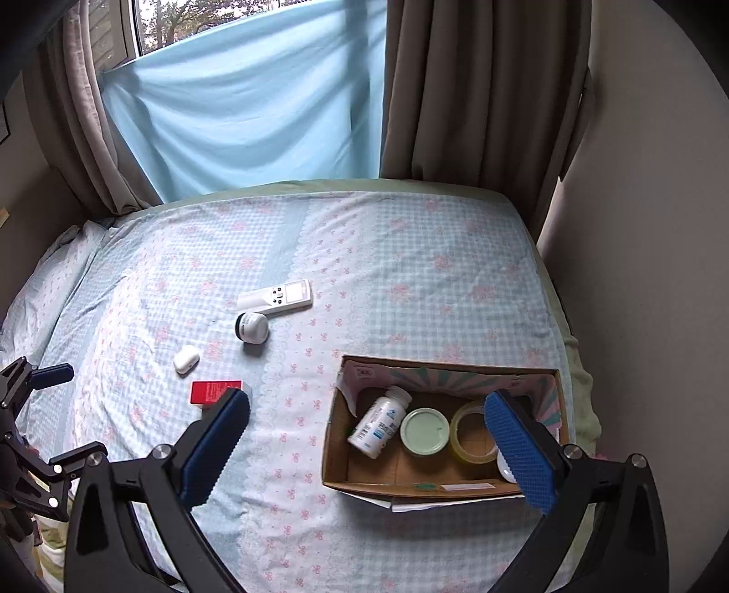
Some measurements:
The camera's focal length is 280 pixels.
**Estimate, in the real 3D scene, the distance from the blue cloth @ (x=246, y=105) to the red box @ (x=212, y=391). Measure in cm. Just the number.**
94.5

**Depth estimate for pixel (x=580, y=195), please. Measure in cm. Just the number.**
55.7

**Guess how far pixel (x=357, y=405) is from the lens. Measure in cm. Just the number.**
41.2

**The white earbud case @ (x=186, y=359): how much farther than the green-lidded jar @ (x=425, y=431) (cm)? Just the number.**
10.1

**Estimate how far from the lens the blue cloth @ (x=246, y=105) is. Measure in cm. Just the number.**
73.2

